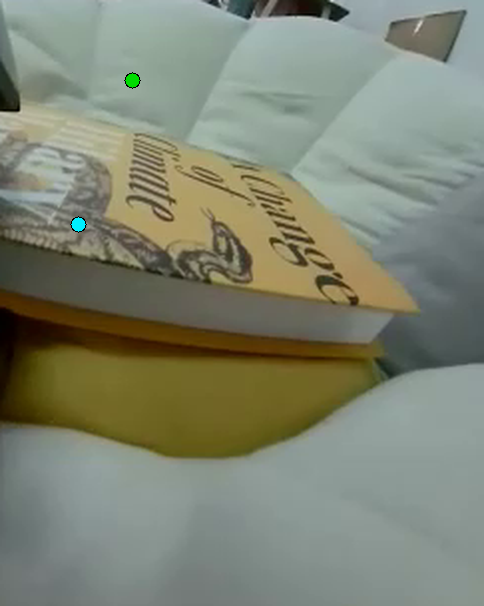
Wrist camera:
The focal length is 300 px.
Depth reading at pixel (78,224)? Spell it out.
seven centimetres
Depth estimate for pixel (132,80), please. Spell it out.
thirty centimetres
